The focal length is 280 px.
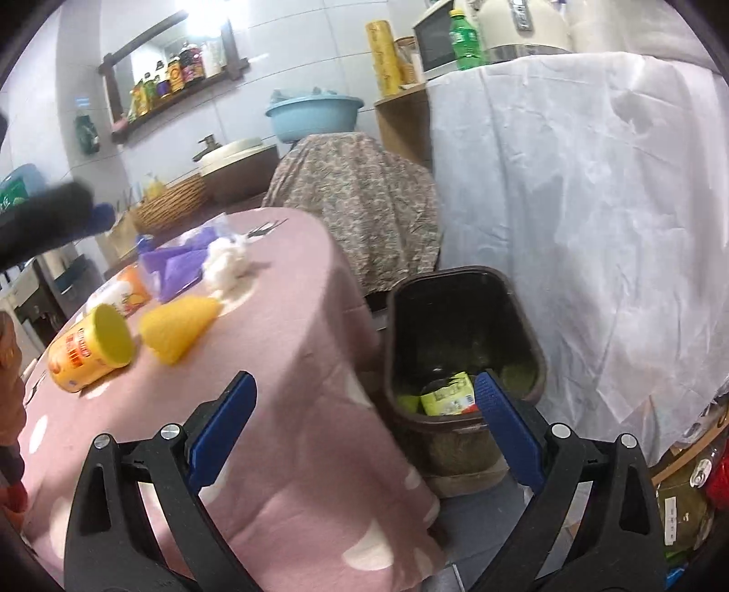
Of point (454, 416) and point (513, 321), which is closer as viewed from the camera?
point (454, 416)

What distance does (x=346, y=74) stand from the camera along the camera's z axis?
3.193ft

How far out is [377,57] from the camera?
2.664ft

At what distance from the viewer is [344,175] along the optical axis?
0.790 m

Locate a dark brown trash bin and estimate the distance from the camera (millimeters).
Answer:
(460,314), 540 millimeters

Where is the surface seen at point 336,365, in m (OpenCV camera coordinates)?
(-0.024, 0.056, 0.217)

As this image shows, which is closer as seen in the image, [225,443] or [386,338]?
[225,443]

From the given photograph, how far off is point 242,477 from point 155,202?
3.207 feet

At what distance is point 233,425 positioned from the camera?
0.084m

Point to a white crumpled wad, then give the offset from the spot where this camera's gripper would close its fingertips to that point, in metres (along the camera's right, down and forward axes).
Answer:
(226, 264), offset (-0.132, -0.064, 0.110)

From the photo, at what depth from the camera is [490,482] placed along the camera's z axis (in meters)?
0.474

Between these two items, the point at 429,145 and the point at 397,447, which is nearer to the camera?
the point at 397,447

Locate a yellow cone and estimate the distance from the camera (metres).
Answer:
(178,324), 0.208 metres

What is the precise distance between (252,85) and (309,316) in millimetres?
1262

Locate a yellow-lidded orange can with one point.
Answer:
(89, 349)

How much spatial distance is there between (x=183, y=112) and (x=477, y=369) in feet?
5.028

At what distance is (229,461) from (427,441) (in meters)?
0.289

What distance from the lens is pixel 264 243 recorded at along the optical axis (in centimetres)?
37.3

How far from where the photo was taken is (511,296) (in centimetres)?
39.5

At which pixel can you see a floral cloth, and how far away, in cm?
(360, 201), 82.8 cm

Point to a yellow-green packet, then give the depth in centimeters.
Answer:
(449, 394), 61.1 centimeters

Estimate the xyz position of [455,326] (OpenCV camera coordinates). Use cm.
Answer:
(18.8, 6.8, 56.3)

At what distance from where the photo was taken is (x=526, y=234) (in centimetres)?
37.5
